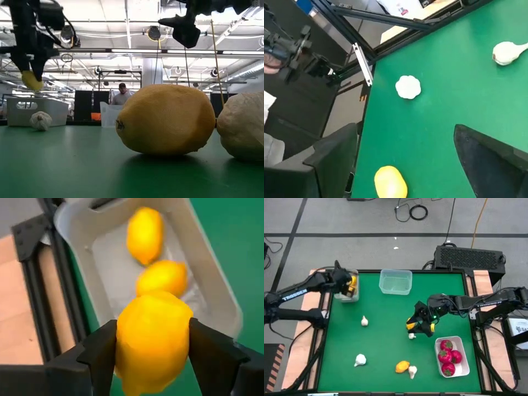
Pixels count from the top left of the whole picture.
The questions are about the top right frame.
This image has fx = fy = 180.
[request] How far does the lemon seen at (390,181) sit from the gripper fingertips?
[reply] 23.0 centimeters
